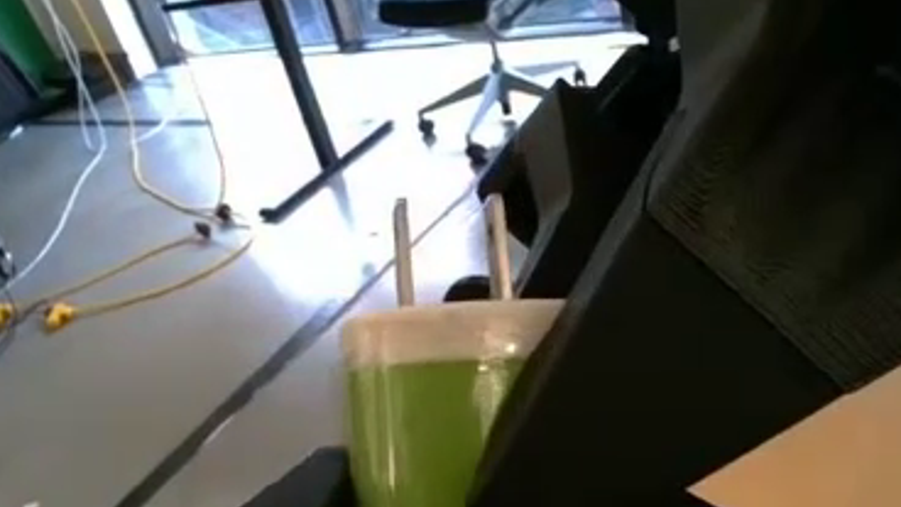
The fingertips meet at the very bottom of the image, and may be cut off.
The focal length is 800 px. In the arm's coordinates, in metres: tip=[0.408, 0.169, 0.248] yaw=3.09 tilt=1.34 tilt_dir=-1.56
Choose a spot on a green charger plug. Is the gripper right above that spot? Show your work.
Green charger plug: at (424, 473)
Going straight down, the gripper lands at: (467, 484)
Error right in the image: about -0.003 m
Error up in the image: about -0.013 m
Image right, in the arm's axes = (cos(yaw), sin(yaw)) = (cos(3.09), sin(3.09)) = (-0.999, 0.052)
Image up, in the arm's axes = (-sin(yaw), cos(yaw)) = (-0.052, -0.999)
Move = error right * image right + error up * image up = -0.003 * (-0.999, 0.052) + (-0.013) * (-0.052, -0.999) = (0.004, 0.013) m
Target = tip + move = (0.408, 0.169) + (0.004, 0.013) = (0.412, 0.182) m
Distance to move = sqrt(0.004^2 + 0.013^2) = 0.014 m
Lined up (within 0.02 m)? 0.014 < 0.02, so yes
